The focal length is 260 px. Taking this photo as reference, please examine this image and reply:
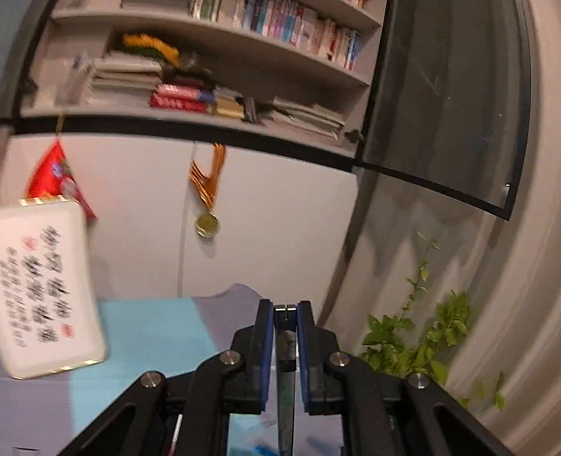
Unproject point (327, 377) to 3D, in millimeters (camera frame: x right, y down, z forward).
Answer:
(15, 48, 72)

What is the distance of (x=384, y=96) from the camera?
0.74 m

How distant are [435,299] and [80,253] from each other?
829mm

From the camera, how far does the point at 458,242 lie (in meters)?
0.59

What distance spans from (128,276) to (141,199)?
0.21 m

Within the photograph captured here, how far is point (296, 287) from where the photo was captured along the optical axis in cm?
87.2

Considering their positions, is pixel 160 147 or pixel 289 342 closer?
pixel 289 342

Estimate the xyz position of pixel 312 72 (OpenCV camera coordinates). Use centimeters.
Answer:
(10.6, -54.0, 77.0)

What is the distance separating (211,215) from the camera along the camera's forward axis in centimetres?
63.3

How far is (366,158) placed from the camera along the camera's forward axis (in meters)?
0.80

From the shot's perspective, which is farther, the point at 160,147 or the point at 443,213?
the point at 443,213

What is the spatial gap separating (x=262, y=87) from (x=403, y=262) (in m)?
0.78

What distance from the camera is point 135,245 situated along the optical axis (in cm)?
58.0

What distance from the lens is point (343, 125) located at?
33.63 inches

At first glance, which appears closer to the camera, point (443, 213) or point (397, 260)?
point (443, 213)

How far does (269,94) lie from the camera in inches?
34.04

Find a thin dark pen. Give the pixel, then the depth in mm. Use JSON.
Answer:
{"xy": [286, 389], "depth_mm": 113}

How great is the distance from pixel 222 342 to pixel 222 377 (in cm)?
38.3
